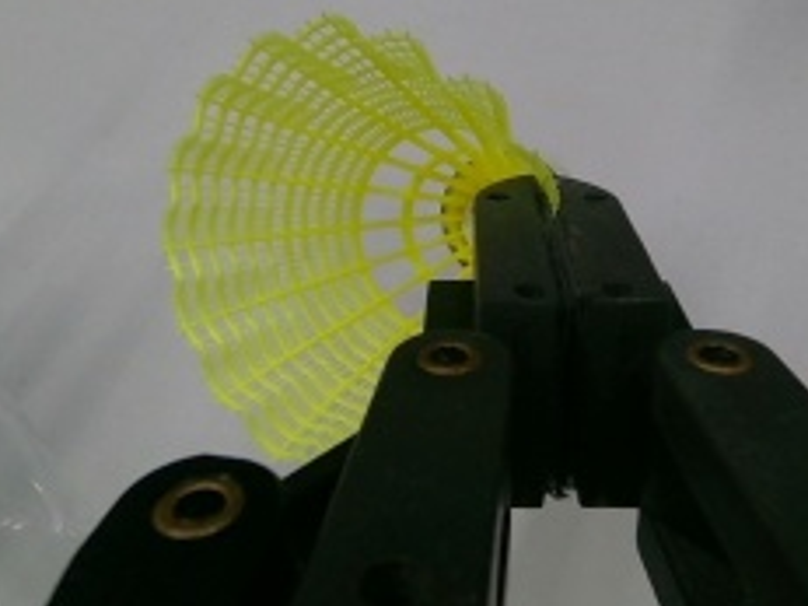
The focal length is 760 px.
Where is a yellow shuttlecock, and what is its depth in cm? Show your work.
Position in the image: (344, 148)
Endpoints: (200, 350), (440, 75)
Size in pixels = √((440 − 200)² + (350 − 75)²) = 365 px
Real size ≈ 6.9 cm
Distance from the camera = focal length × real size / size in pixels = 760 × 6.9 / 365 = 14.4 cm
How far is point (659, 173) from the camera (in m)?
0.234
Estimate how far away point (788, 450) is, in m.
0.061
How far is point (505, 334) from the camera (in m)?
0.084
